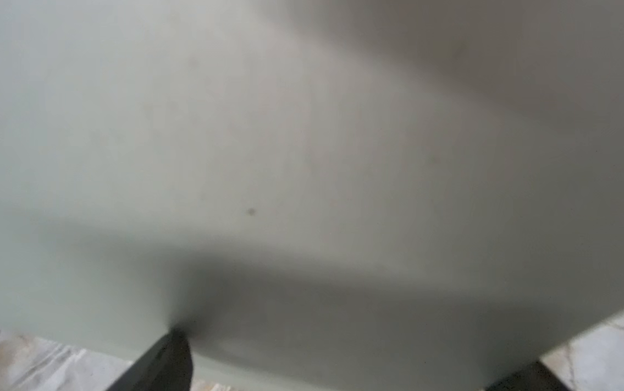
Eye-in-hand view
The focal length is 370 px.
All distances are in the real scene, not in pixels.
Q: What distance is there between the spot at 187,317 and the spot at 569,361?
A: I'd say 14.8 centimeters.
Q: Let me know the depth of the spot at 569,361.
A: 15.2 centimeters or so.
Q: Tell me the distance from the viewpoint to the spot at 528,342.
A: I'd say 9.3 centimeters.
Q: the depth at the spot at 479,368?
A: 9.9 centimeters, roughly.
Q: What's the z-distance of the spot at 187,317 from the camera?
A: Roughly 10.7 centimeters.
Q: How far is the spot at 511,360 from me, looking through this camera?
A: About 8.8 centimeters.
Q: distance between the spot at 528,342 and the spot at 511,360?
A: That's roughly 0.9 centimeters.
